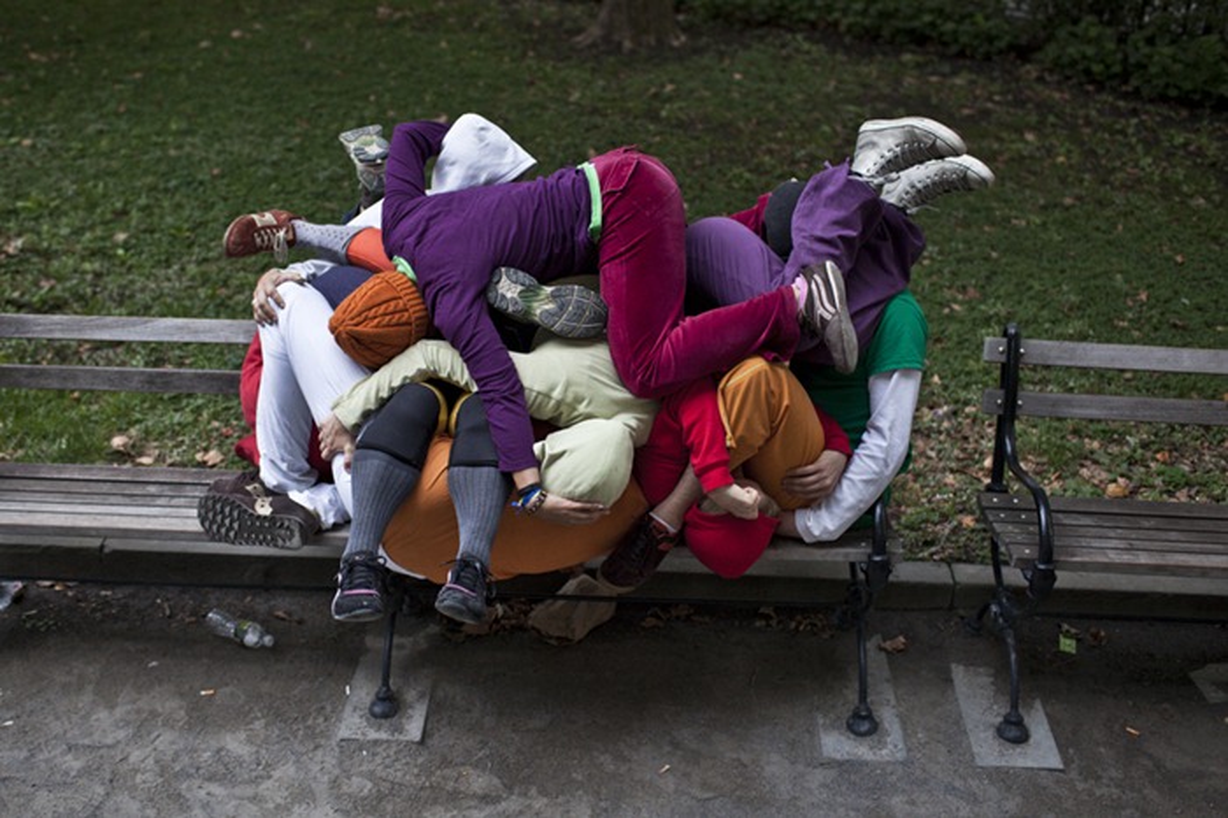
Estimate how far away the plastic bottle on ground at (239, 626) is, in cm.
429.3
